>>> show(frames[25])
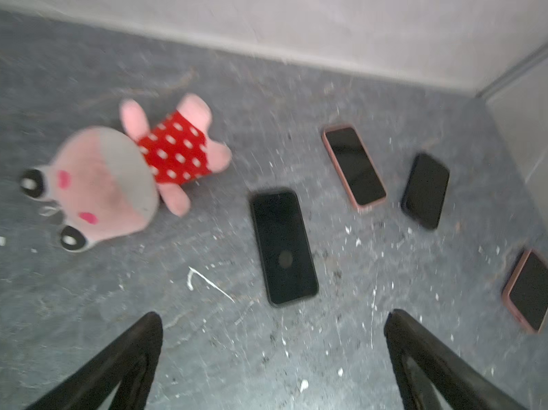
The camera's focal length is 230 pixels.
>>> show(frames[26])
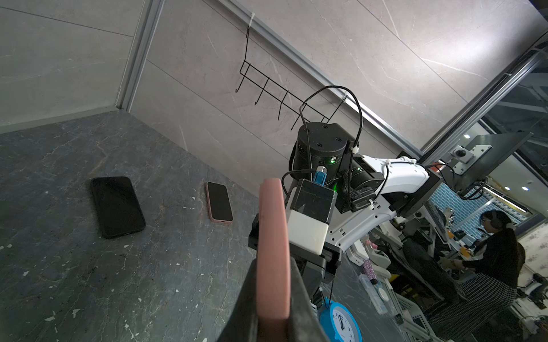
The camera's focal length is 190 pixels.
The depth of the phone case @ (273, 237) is 73 millimetres.
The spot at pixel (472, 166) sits 597 millimetres from the camera.
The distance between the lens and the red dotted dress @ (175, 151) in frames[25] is 269 millimetres.
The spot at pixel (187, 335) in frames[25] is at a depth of 270 millimetres.
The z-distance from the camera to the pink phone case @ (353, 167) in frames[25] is 398 millimetres.
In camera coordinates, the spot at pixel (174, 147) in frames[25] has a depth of 268 millimetres.
